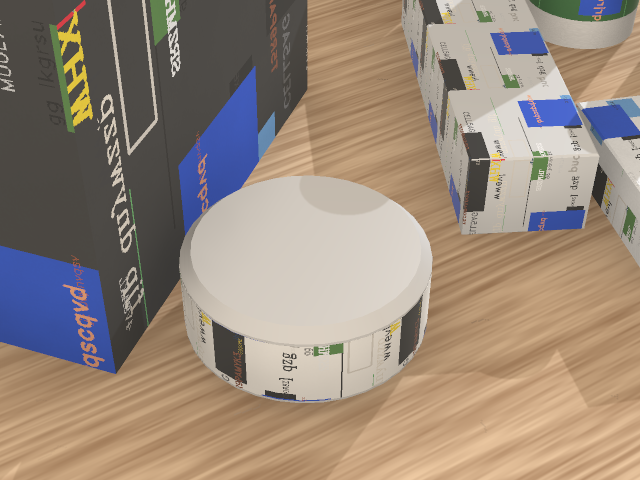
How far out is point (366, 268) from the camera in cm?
35.3

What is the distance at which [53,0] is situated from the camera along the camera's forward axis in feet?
0.901

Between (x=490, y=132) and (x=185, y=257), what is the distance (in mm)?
129

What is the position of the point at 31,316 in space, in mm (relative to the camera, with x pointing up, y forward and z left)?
(-25, 360, 96)

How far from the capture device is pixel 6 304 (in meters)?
0.360

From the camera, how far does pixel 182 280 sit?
355 mm

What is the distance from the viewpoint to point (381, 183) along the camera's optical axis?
0.446m

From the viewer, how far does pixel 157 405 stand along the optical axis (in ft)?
1.163

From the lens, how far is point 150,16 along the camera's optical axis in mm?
329

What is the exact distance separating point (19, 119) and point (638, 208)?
22.5 cm

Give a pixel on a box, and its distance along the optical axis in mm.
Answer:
(500, 116), 419 mm

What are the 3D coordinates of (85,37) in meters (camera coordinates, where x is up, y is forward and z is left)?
(0.055, 0.294, 0.064)

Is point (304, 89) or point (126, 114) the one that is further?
point (304, 89)

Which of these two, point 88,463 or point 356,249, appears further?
point 356,249

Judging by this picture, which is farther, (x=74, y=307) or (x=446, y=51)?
(x=446, y=51)

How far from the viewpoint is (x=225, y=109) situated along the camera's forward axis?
1.331 feet

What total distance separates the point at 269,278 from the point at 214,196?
0.075 meters

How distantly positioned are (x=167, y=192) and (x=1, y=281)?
62 mm
